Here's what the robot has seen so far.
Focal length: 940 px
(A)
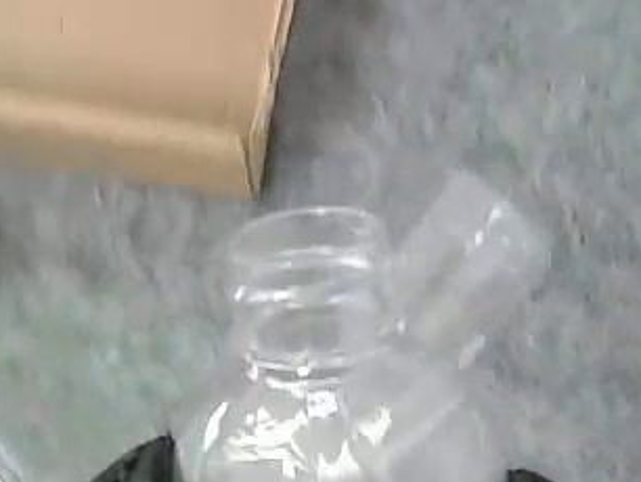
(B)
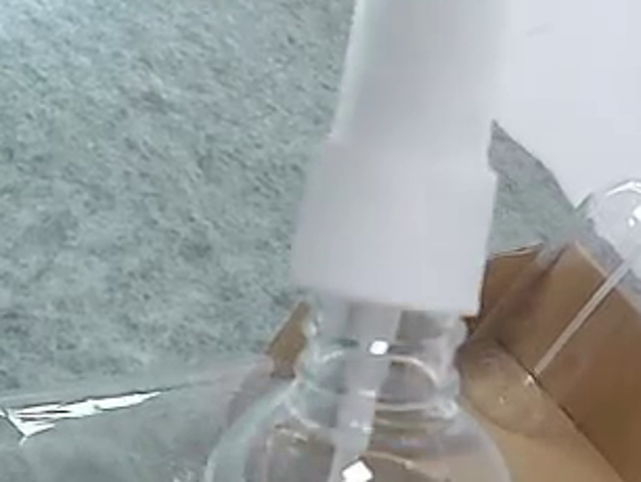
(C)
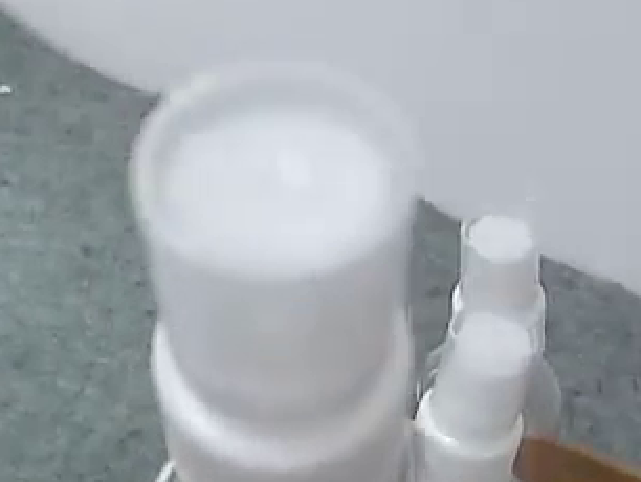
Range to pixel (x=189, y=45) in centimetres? Roughly 58.2 cm.
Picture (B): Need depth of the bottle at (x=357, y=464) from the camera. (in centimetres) Around 11.2 cm.
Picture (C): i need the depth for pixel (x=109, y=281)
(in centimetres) Roughly 45.7 cm.
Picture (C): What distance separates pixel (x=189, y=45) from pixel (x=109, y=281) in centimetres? Looks like 18.6 cm.
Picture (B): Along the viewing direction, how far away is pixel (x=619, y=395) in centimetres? 35.6 cm or so.
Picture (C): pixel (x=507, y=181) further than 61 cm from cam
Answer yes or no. No.
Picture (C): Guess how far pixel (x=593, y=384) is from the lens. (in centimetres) Looks like 40.4 cm.
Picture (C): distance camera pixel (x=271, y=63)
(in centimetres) I'd say 54.9 cm.
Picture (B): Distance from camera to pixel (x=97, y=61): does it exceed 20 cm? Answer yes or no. Yes.
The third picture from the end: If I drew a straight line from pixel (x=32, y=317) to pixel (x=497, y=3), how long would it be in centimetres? ~16.1 cm
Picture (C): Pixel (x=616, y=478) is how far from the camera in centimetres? Looks like 29.4 cm.
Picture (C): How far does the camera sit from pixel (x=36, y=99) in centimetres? Pixel (x=36, y=99) sits about 59.5 cm away.
